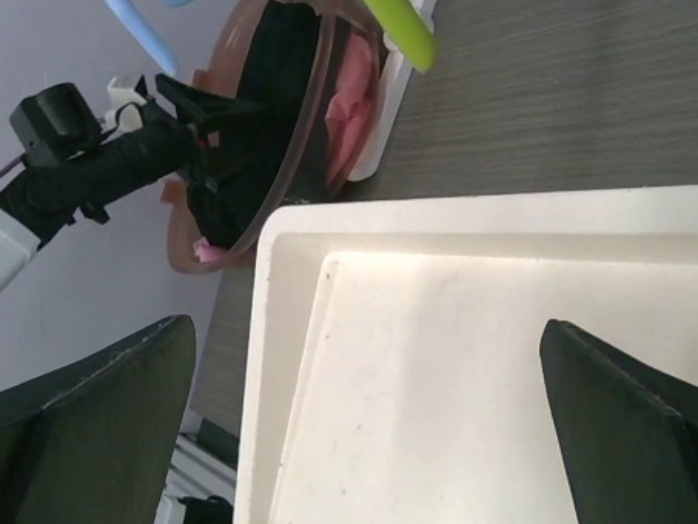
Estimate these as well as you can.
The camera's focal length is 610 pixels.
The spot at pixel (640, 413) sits 0.09 m from the camera.
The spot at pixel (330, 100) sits 0.66 m from the camera.
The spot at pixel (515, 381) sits 0.24 m from the camera.
